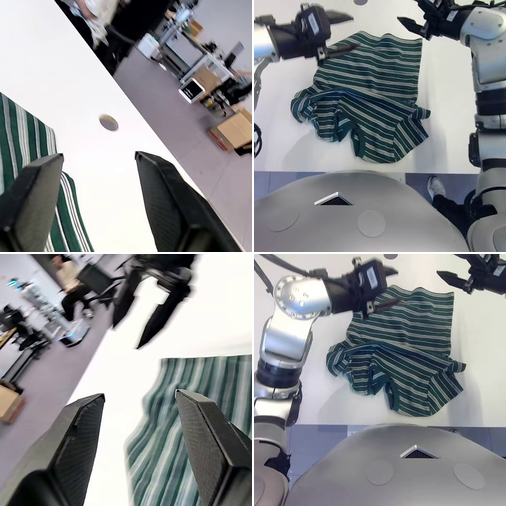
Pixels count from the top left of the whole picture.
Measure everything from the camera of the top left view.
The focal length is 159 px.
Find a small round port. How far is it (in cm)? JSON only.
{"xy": [108, 122], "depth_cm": 35.6}
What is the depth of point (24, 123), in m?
0.227
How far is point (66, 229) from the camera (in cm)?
18.5
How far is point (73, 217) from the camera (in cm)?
19.6
